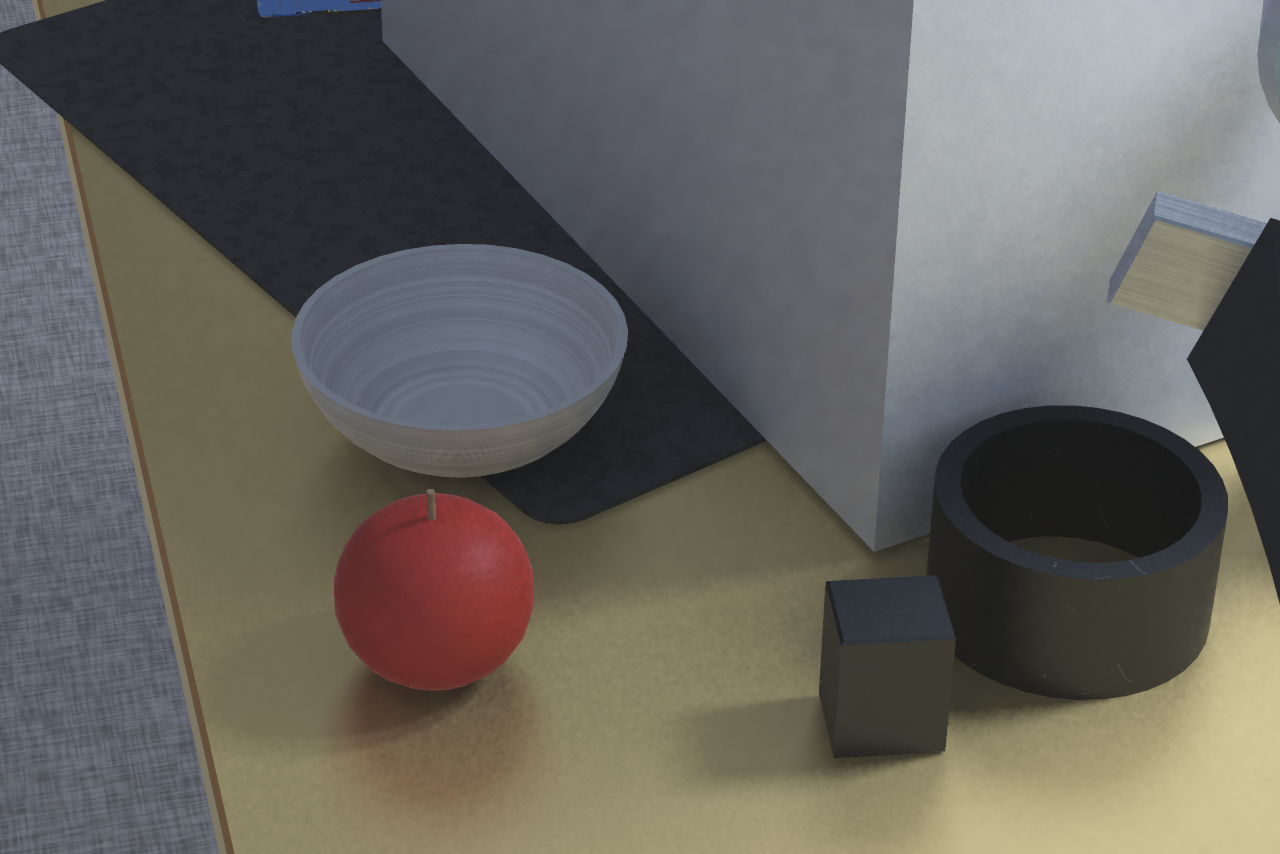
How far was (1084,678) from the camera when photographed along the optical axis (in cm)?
94.1

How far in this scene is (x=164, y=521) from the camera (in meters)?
1.02

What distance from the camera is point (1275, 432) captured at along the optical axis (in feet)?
1.48

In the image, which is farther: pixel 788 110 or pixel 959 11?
pixel 788 110

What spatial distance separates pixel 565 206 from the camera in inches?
45.65

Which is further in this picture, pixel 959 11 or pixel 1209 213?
pixel 959 11

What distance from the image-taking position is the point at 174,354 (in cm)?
109.7

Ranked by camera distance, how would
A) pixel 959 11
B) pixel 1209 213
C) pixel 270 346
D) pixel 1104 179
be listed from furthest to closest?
pixel 270 346 → pixel 1104 179 → pixel 959 11 → pixel 1209 213

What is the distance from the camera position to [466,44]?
120.6 centimetres

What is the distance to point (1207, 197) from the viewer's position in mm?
990

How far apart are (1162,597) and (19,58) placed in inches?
22.96

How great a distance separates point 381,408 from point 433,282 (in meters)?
0.05

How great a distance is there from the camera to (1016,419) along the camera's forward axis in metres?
0.99

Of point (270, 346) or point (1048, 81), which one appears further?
point (270, 346)

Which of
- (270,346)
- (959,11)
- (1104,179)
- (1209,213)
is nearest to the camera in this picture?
(1209,213)

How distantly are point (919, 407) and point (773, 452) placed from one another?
0.09m

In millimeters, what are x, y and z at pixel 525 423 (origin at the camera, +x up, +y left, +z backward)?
(1, 38, -991)

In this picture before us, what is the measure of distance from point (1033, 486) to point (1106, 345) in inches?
2.09

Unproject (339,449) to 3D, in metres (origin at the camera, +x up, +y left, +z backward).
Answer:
(-0.008, 0.105, -1.051)

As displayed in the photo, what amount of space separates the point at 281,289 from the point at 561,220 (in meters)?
0.11

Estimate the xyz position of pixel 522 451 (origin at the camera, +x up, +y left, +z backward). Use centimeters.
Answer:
(-0.8, 3.9, -100.4)

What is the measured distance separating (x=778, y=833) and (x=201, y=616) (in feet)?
0.68

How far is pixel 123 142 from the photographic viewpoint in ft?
3.99
